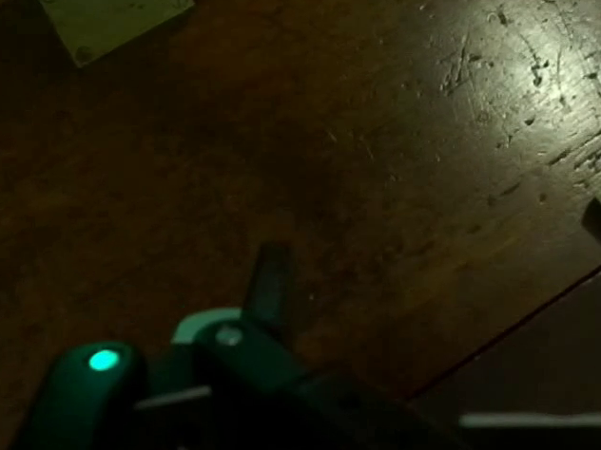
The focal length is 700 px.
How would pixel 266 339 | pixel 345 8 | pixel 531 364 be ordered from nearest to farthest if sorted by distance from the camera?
pixel 266 339 → pixel 531 364 → pixel 345 8

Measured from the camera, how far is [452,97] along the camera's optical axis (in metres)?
0.40

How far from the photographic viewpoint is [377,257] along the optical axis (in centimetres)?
38.7

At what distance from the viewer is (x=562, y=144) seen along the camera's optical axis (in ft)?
1.29

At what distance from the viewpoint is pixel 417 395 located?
1.236 feet

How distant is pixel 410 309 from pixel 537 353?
7.4cm

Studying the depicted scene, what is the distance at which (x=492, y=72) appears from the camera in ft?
1.32

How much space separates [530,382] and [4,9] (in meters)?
0.37

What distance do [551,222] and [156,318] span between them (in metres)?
0.22

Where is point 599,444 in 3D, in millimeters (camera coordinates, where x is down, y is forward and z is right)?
(29, 91, 40)

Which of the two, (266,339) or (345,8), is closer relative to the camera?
(266,339)

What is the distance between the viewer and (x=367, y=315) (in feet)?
1.25

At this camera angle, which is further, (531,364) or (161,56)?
(161,56)

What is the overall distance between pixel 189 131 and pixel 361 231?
11.4 cm

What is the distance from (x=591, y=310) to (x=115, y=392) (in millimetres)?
333

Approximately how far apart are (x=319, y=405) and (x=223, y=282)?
0.984 feet

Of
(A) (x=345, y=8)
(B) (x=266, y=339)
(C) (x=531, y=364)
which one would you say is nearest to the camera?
(B) (x=266, y=339)

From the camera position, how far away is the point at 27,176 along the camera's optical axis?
0.40 metres

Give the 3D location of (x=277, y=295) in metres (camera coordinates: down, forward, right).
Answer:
(0.013, 0.134, -0.004)

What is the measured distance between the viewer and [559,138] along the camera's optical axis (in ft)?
1.29

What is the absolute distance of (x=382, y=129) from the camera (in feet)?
1.31

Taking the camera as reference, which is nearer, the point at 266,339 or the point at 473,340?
the point at 266,339

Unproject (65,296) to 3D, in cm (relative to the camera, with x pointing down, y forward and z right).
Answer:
(3.8, 39.1, -12.6)
